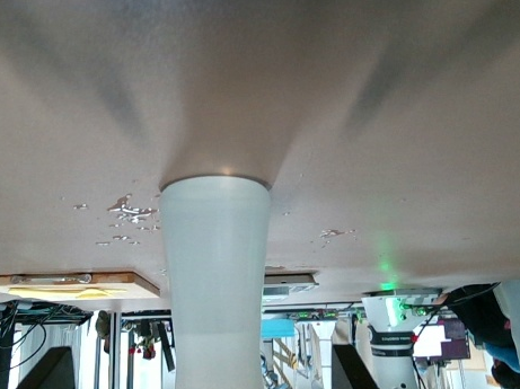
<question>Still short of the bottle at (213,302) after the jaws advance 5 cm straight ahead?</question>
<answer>yes</answer>
